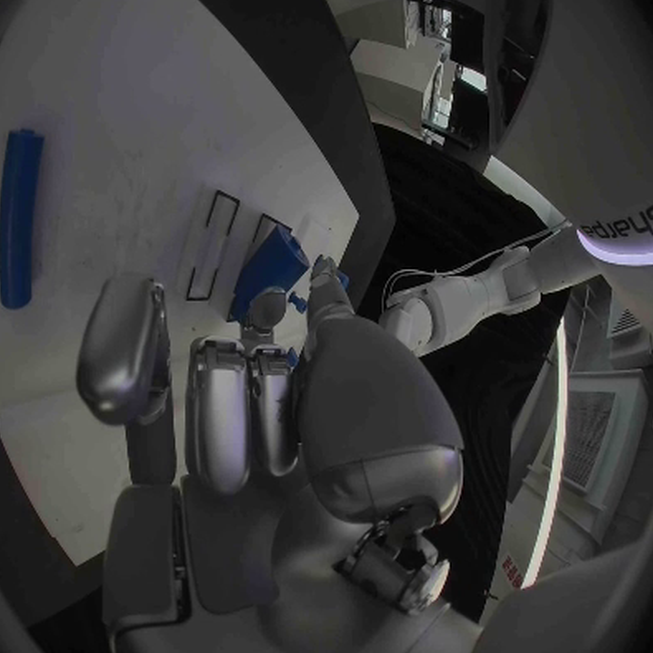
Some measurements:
Need to know the nearer one: the point at (428, 227) or the block @ (270, 271).
the block @ (270, 271)
What's the as-the-crow-flies distance from the point at (399, 189) to the block @ (270, 271)?
136.8 centimeters
Find which of the point at (397, 154) and the point at (209, 184) lies farther from the camera.
the point at (397, 154)
From the viewpoint of this shot, is the point at (399, 189) under 60 centimeters away? Write 1 for yes and 0 for no.
0
What's the camera's distance to the point at (453, 238)?
113.6 centimeters
Tell me the distance from the camera to the point at (224, 243).
13.1 centimeters
what is distance of the point at (209, 146) to the camera
9.1 centimeters
